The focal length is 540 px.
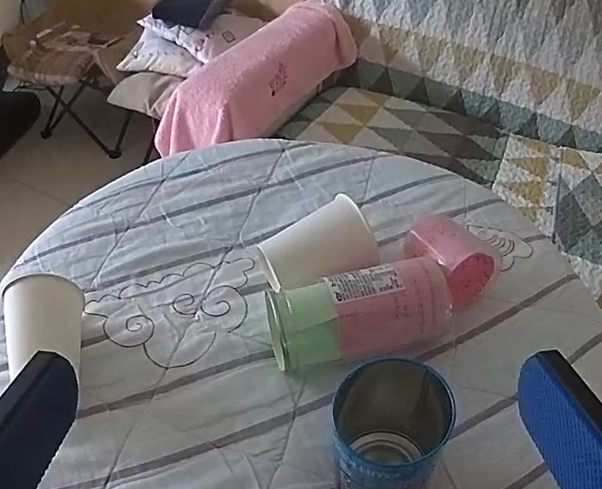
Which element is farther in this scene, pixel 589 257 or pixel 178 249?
pixel 589 257

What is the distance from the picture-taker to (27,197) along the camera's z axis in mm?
1695

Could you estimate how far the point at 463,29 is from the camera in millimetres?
1262

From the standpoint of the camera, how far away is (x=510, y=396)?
1.263 ft

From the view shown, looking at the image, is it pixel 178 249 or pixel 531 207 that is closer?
pixel 178 249

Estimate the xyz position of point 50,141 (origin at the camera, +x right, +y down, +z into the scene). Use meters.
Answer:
(-0.989, -0.395, 1.934)

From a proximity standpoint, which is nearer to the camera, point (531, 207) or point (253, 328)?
point (253, 328)

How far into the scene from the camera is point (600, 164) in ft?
3.88

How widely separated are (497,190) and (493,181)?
0.04m

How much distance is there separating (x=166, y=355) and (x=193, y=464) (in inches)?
3.92

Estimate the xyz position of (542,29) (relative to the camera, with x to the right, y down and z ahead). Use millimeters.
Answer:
(614, -533, 1179)

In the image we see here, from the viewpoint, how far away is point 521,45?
1.22 meters

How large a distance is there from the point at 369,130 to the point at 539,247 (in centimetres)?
83.3

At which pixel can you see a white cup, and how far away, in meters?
[320, 242], 0.440 meters

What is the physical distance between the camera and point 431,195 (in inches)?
22.08

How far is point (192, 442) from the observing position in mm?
363

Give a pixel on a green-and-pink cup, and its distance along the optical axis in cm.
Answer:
(361, 324), 38.0 cm

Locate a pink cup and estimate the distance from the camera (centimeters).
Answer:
(449, 246), 42.8 centimeters

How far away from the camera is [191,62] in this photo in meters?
1.46

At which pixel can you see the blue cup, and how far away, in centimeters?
[393,447], 34.9 centimeters

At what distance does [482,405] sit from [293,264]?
0.19 m
